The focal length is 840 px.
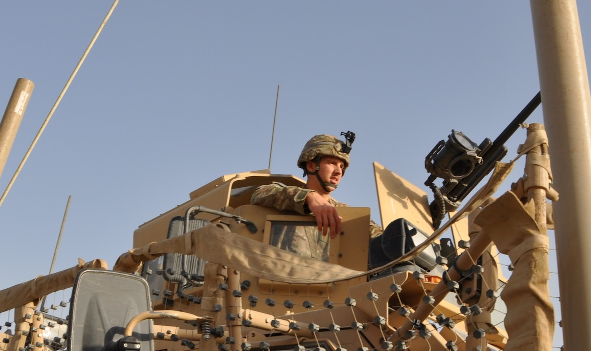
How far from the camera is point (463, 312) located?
3.82 meters

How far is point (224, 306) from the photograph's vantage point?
12.9 feet

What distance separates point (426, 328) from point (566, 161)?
43.0 inches

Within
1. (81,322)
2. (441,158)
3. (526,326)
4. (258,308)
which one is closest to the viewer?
(526,326)

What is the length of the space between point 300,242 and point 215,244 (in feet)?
8.04

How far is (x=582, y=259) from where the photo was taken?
290 centimetres

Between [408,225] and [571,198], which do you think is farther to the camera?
[408,225]

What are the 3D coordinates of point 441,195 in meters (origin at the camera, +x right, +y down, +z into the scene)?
(1.24, 0.17, 7.22)

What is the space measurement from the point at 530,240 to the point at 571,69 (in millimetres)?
678

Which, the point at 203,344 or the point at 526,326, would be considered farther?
the point at 203,344

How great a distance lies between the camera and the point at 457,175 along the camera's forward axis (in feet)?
22.9

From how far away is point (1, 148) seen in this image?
8152 mm

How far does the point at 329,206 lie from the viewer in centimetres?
634

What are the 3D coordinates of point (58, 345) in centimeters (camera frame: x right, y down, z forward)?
(-144, 103, 498)

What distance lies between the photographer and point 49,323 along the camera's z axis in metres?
6.55

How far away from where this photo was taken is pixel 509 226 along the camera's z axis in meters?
3.18

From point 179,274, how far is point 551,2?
3804 millimetres

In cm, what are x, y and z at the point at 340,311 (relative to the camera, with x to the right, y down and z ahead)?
(25, 75, 467)

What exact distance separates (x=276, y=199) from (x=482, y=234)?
127 inches

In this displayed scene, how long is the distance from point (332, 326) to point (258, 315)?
41 centimetres

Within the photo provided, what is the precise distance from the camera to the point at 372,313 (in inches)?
171

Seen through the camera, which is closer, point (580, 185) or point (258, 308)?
point (580, 185)

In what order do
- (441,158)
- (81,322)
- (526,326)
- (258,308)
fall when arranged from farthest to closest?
(441,158) > (258,308) > (81,322) > (526,326)
